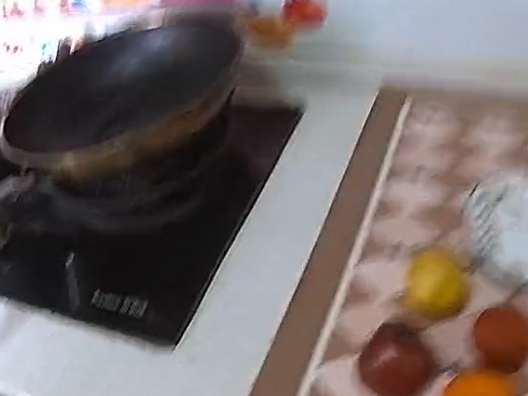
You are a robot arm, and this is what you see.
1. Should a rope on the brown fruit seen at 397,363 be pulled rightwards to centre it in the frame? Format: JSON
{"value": "no"}
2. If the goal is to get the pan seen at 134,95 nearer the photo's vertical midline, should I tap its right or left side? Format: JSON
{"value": "left"}
